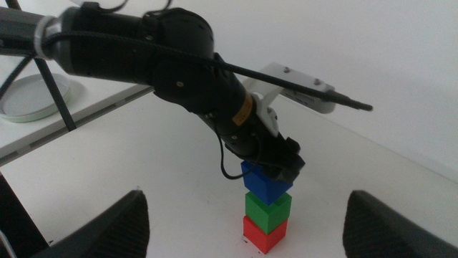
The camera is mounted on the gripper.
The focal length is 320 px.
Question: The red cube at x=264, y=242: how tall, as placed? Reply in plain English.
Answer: As it sits, the red cube at x=264, y=242 is 0.060 metres tall.

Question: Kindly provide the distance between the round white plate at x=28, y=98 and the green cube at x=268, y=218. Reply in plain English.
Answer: The green cube at x=268, y=218 lies at a distance from the round white plate at x=28, y=98 of about 0.715 metres.

